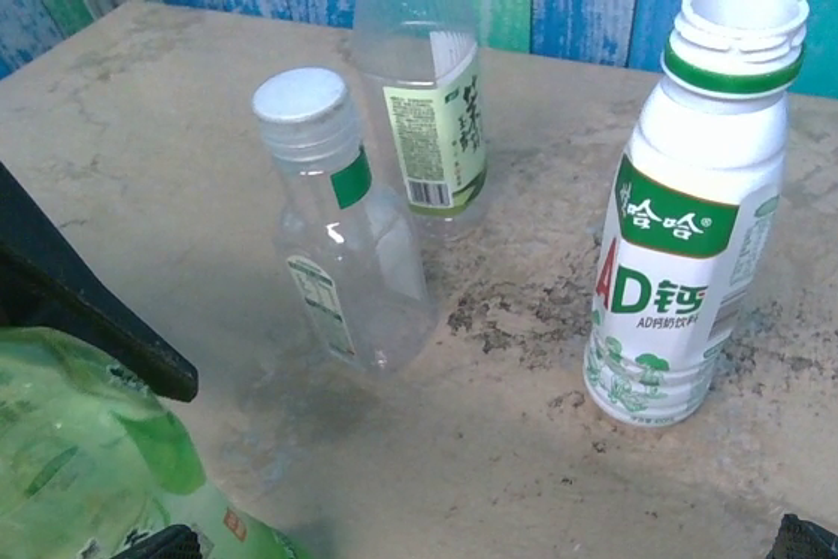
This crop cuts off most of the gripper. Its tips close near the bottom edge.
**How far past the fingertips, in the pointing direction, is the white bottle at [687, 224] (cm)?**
13.1 centimeters

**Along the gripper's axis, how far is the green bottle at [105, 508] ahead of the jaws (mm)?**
34 millimeters

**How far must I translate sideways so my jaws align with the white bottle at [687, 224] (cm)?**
right by 6.9 centimeters

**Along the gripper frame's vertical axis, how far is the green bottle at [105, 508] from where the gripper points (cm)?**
down by 2.3 centimeters

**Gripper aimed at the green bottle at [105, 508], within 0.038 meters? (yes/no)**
no

